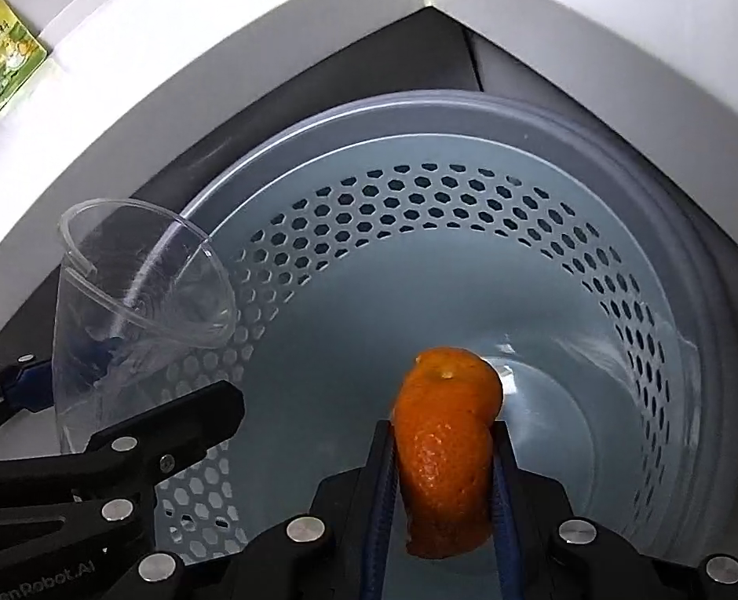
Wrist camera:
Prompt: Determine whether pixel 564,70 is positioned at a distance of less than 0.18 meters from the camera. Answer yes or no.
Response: Yes.

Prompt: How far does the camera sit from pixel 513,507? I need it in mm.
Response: That's 80 millimeters.

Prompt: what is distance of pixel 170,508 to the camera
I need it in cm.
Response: That's 21.1 centimeters.

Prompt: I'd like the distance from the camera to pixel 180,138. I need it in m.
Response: Roughly 0.205 meters from the viewpoint.

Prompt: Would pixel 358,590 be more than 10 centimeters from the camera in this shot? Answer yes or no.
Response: No.

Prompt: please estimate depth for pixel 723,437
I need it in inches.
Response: Somewhere near 3.8 inches.

